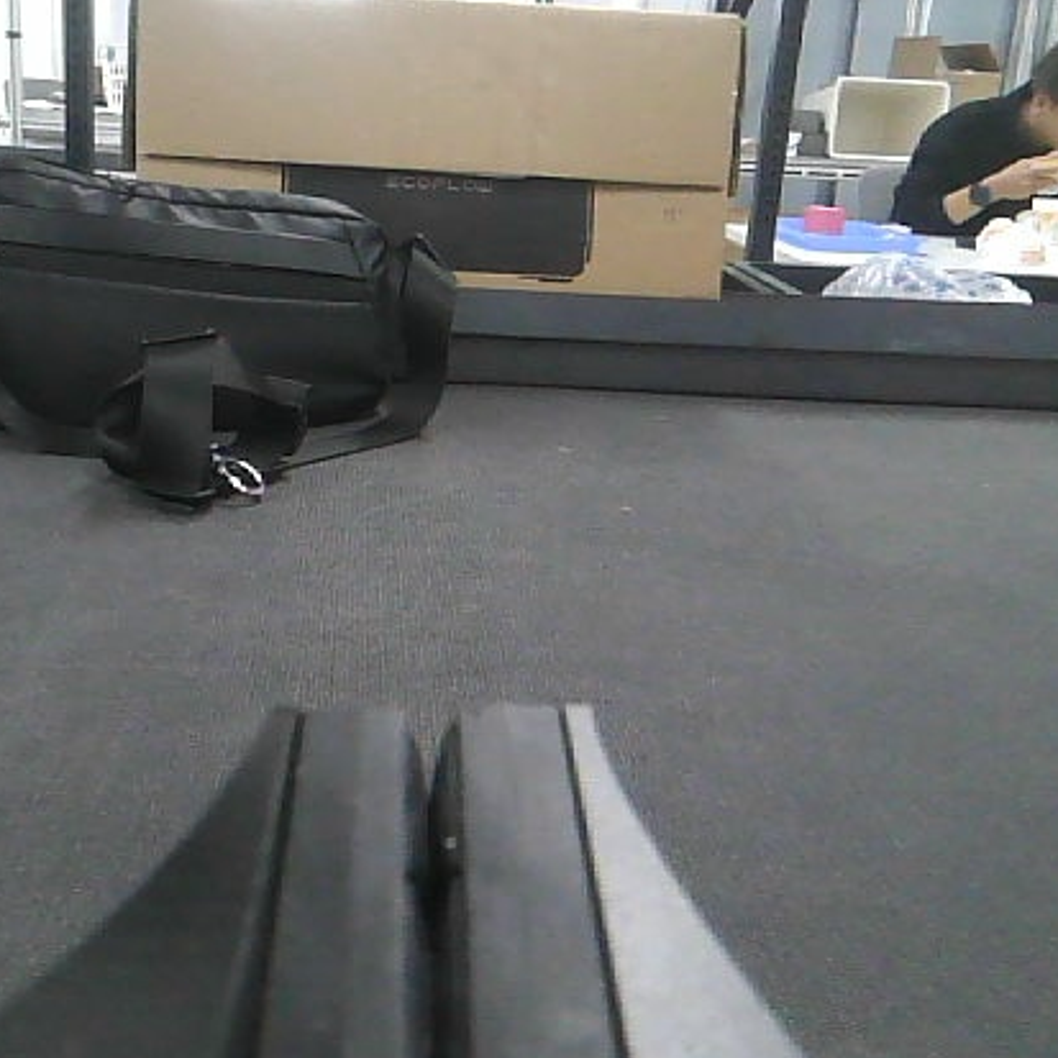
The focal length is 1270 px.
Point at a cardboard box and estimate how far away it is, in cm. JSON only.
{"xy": [557, 142], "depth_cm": 94.2}
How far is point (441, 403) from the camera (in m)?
0.915
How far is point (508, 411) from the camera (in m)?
0.908
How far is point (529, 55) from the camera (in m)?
0.930
